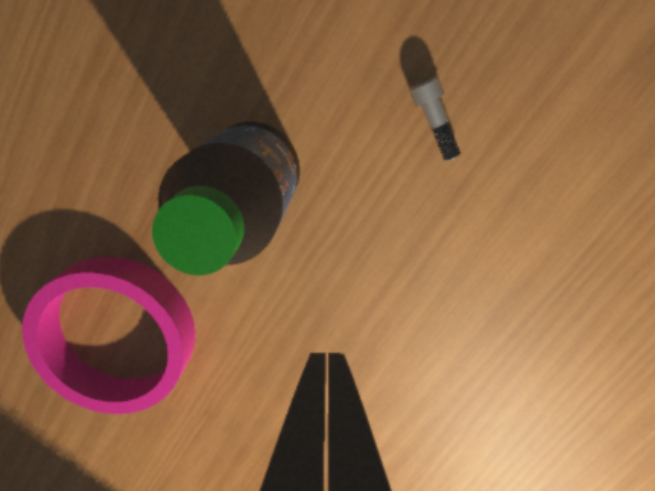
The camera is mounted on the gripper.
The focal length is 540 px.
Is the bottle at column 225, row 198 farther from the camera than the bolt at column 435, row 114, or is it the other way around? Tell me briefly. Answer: Looks like the bolt.
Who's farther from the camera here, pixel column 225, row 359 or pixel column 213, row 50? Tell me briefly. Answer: pixel column 225, row 359
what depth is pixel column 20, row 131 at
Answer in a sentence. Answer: It's 292 millimetres away.
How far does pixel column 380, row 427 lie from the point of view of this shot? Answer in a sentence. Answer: Its depth is about 346 millimetres.
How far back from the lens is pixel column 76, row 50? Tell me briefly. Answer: 276 millimetres or so.
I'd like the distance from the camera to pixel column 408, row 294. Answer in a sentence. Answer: That's 312 millimetres.
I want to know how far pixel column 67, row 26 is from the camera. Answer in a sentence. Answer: I'd say 272 millimetres.
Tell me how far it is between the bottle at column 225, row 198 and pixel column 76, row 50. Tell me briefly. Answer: approx 148 millimetres
